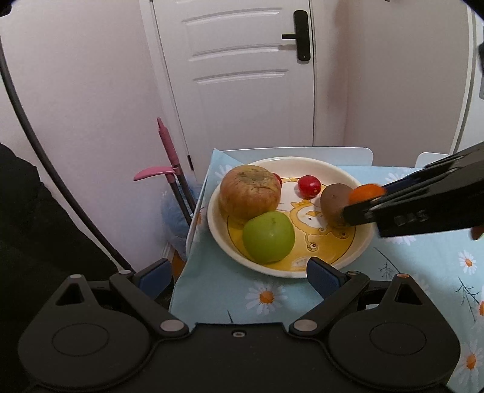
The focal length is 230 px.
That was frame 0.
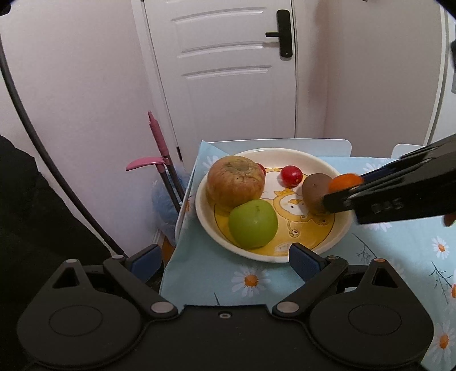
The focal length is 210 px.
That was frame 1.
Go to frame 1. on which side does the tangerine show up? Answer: Right
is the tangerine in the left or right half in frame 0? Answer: Right
